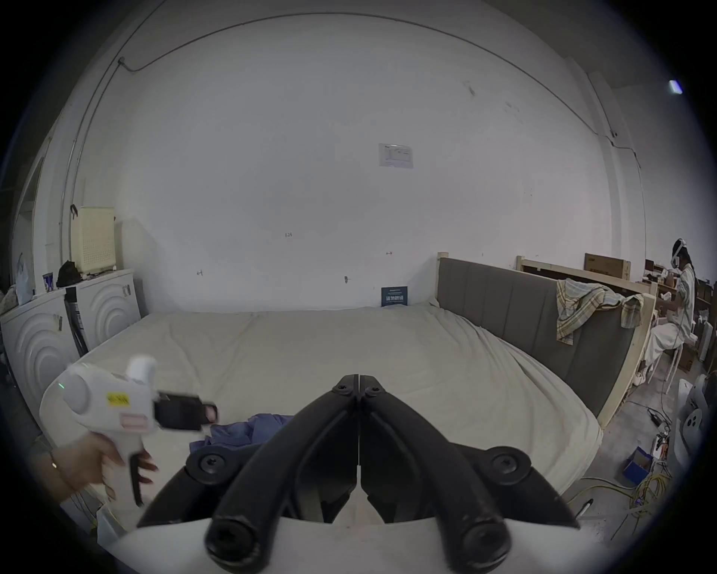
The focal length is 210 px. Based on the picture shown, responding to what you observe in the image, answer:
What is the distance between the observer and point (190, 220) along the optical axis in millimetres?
1067

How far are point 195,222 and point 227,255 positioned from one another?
0.34m

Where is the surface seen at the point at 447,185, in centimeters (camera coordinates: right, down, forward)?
(61.1, -69.5, 126.2)

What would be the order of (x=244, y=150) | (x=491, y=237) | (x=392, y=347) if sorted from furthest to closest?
(x=491, y=237) > (x=244, y=150) > (x=392, y=347)

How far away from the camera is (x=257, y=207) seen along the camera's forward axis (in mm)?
1133

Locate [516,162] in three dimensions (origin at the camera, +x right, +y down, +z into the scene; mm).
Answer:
(1357, -1069, 1277)

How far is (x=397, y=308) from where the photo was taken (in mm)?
1263

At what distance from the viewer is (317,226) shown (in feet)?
3.98

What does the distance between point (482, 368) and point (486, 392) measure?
111 mm

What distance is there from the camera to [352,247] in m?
1.27

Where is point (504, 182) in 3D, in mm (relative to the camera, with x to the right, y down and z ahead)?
(1170, -838, 1307)

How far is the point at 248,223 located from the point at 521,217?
207.6cm

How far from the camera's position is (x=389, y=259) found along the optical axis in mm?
1316

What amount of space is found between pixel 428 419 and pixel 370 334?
0.51 meters

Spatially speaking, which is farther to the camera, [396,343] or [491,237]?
[491,237]

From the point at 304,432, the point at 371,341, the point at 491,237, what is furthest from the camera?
the point at 491,237

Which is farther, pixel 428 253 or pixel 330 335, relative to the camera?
pixel 428 253

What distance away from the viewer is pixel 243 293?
4.016ft

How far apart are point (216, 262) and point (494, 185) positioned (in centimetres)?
206.1

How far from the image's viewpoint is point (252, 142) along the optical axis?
1025mm

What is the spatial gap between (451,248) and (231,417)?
4.854ft

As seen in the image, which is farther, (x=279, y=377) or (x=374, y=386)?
(x=279, y=377)

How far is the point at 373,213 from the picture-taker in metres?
1.24
